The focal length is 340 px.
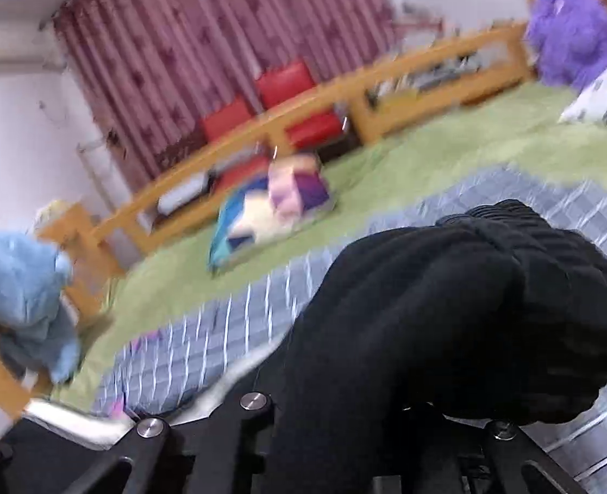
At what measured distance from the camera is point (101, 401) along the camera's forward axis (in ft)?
1.849

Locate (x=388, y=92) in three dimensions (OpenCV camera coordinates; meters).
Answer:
(0.440, -0.823, 1.613)

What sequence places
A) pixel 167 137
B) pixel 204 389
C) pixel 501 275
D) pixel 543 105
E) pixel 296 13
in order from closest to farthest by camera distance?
pixel 501 275, pixel 204 389, pixel 543 105, pixel 296 13, pixel 167 137

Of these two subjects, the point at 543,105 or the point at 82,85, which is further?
the point at 82,85

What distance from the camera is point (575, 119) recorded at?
23.98 inches

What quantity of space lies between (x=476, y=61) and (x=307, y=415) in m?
2.236

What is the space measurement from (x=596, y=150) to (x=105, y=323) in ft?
4.741

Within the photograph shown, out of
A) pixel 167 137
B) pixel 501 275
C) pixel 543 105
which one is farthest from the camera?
pixel 167 137

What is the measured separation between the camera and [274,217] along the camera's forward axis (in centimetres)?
82.0

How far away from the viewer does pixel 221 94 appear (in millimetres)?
2206

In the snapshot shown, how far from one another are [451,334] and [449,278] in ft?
0.041

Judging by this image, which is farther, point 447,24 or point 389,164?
point 447,24

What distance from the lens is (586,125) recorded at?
561 mm

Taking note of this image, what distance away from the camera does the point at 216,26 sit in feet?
6.475

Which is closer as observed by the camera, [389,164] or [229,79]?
[389,164]

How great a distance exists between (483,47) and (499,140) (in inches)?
18.65

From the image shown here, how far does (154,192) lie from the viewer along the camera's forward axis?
44.09 inches

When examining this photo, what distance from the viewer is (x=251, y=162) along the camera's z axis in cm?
193.1

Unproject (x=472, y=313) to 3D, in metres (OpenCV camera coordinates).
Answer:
(0.037, 0.015, 0.065)

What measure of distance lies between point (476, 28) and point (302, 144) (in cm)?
126.4

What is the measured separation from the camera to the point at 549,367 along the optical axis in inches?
3.03

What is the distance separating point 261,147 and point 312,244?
1.399 m

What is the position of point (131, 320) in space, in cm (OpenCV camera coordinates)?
(-50.8, 21.3, 87.7)
